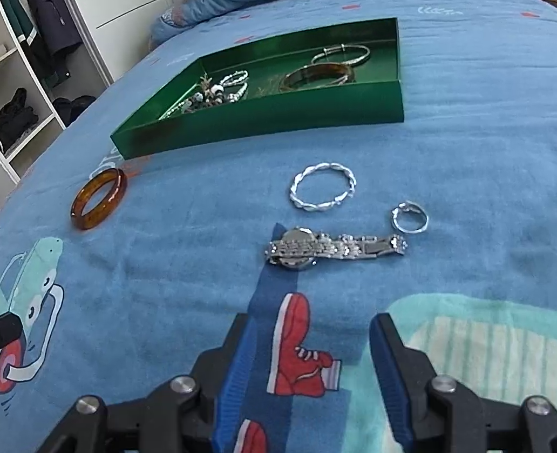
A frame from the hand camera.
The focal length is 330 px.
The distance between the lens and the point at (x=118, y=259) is 0.231 meters.
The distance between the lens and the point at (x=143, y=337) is 0.174 meters.
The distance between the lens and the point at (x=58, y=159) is 0.536 meters.
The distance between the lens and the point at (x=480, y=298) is 0.122 meters.
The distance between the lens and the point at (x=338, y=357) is 0.131 meters.
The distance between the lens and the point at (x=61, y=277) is 0.254 meters.
